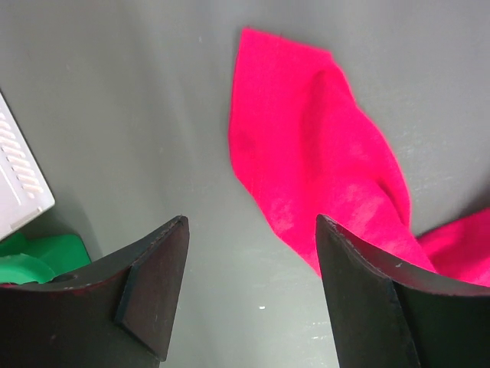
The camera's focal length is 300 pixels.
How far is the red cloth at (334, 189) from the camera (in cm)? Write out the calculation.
Actual span: about 9.1 cm
Edge pixels: (285, 241), (384, 139)
Span in pixels = sqrt((384 - 285)^2 + (241 - 139)^2) = 142 px
Depth = focal length * actual span / span in pixels = 300 * 9.1 / 142 = 19.2 cm
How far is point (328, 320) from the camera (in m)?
0.25
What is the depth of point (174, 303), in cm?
12.3
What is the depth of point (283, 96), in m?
0.18
